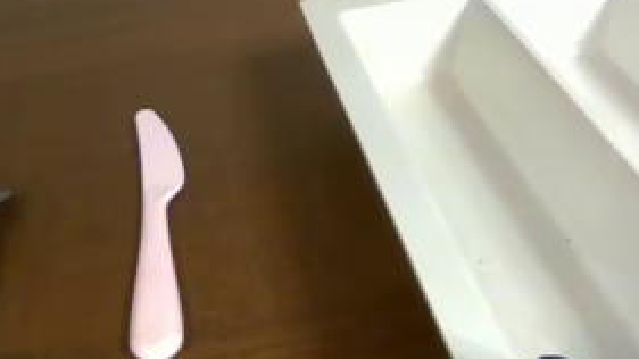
<question>Is the spot at (435, 112) nearer than 60 centimetres to the camera or not?
A. No
B. Yes</question>
<answer>B</answer>
<question>What's the distance to the spot at (399, 332) from the camera position?
A. 21.1 centimetres
B. 42.4 centimetres
C. 60.2 centimetres
D. 29.9 centimetres</question>
<answer>D</answer>
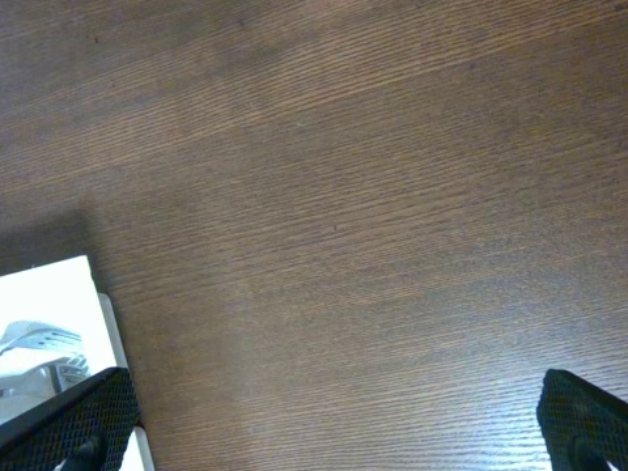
<question>Is the spot at (135, 190) nearer than 40 centimetres to the camera or not?
A. Yes
B. No</question>
<answer>A</answer>
<question>What's the distance to the spot at (402, 203) from the camera position?
A. 16.1 centimetres
B. 28.1 centimetres</question>
<answer>B</answer>
